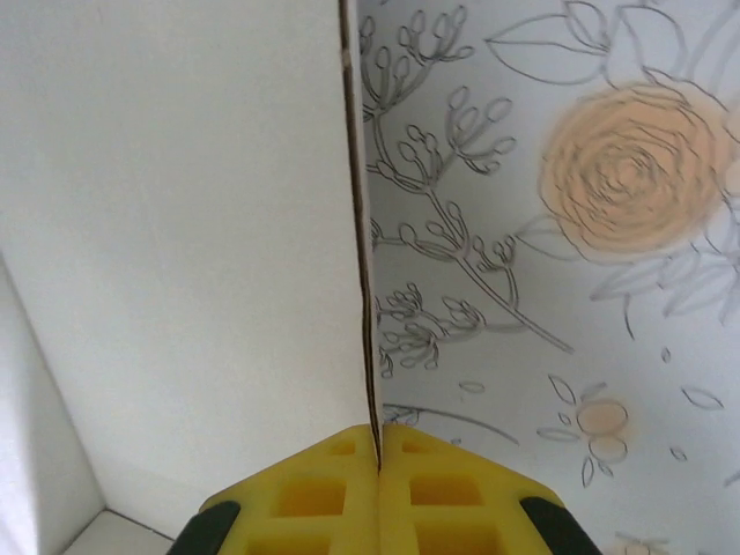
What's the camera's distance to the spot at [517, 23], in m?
0.101 m from the camera.
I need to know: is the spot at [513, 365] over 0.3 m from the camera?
No.
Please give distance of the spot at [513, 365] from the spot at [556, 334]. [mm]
It comes to 15 mm.
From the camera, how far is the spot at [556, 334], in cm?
That's 11.9 cm.
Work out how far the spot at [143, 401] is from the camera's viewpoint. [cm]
That's 16.5 cm.
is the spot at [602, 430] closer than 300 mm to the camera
Yes.
